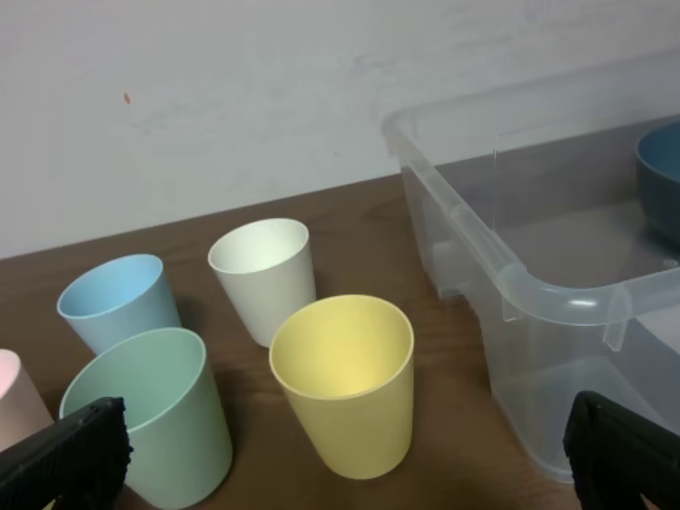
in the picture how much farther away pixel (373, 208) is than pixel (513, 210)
That's about 10.6cm.
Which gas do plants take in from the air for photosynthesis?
Carbon dioxide.
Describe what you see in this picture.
Several pastel-colored cups stand on a dark brown surface beside a clear plastic bin holding a blue container, with a pale wall behind and black gripper fingers at the lower edges.
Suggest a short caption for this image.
Pastel cups lined up beside a clear storage bin.
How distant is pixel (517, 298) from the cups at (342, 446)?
The distance is about 12.4cm.
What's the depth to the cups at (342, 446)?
The depth is 23.6cm.
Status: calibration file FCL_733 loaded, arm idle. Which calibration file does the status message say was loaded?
The loaded calibration file is FCL_733.
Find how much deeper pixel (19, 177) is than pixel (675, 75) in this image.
Pixel (19, 177) is farther by 18.6cm.
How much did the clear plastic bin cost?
Can't tell from the photo.
